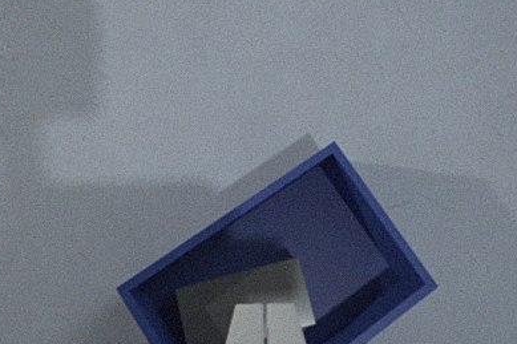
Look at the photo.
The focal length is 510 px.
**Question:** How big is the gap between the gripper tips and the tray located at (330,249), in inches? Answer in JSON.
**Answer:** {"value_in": 5.3}

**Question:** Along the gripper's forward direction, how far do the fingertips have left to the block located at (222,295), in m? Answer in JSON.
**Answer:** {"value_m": 0.095}

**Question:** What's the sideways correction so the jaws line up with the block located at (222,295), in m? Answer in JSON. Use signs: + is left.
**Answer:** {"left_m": 0.018}

